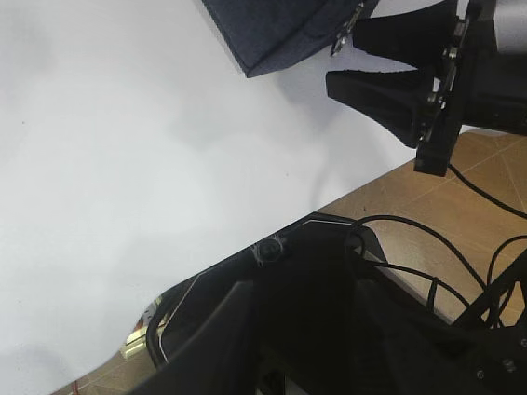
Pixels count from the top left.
Query: What's the forward offset of the bag at pixel (274, 26) from the fingertips along the tool axis?
Result: Around 215mm forward.
Query: Q: lateral offset of the bag at pixel (274, 26) from the end effector's fingertips.
Result: Estimate: 20mm left.
Query: In the wrist camera's image, what's the vertical gap between the bag at pixel (274, 26) and the gripper's pointing direction?
Result: Jog 70mm up.
